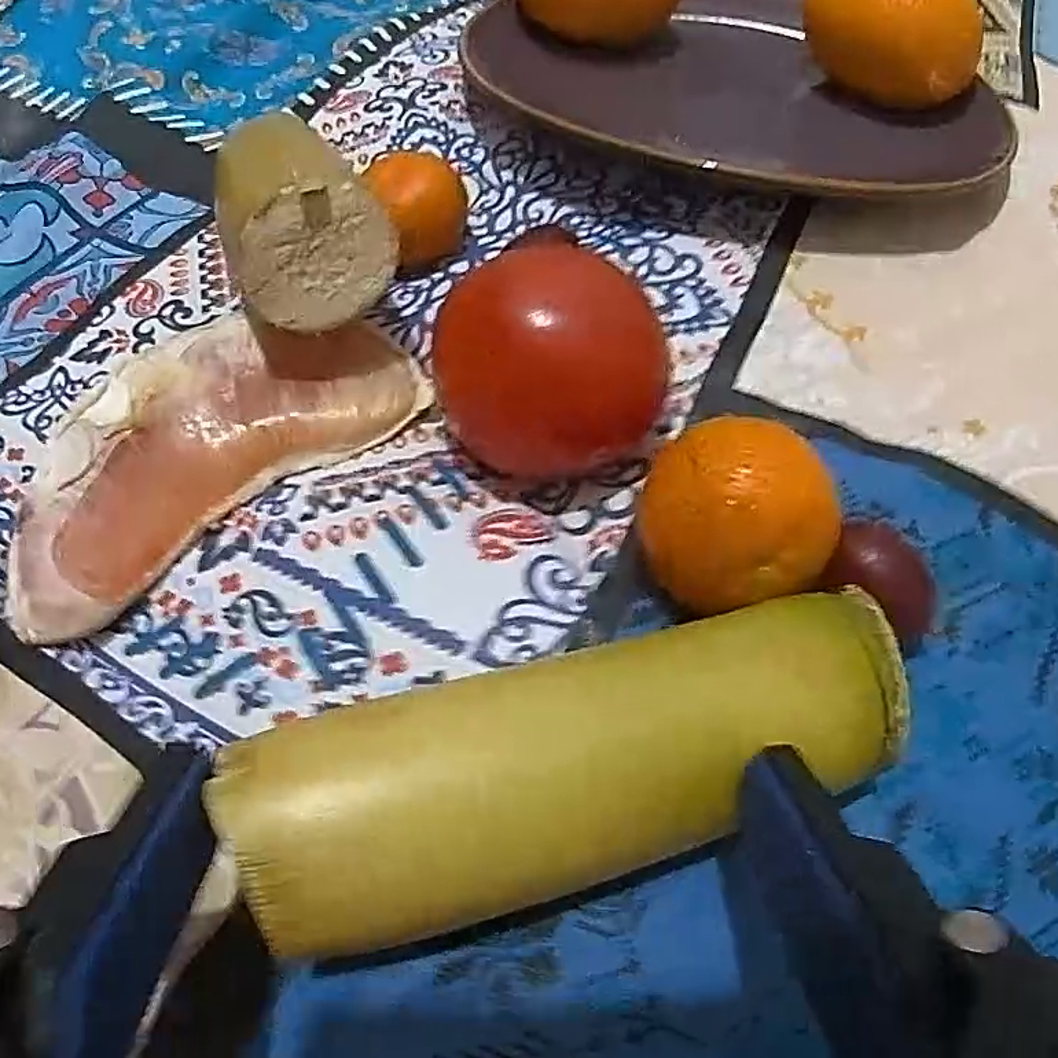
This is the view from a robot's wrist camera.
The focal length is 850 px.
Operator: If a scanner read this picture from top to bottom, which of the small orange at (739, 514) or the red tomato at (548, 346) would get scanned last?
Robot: the small orange
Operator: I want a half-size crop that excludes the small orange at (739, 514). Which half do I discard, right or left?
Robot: right
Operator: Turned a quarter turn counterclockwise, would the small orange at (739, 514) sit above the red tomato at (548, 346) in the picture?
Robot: yes
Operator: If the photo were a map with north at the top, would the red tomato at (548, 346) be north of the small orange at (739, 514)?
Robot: yes
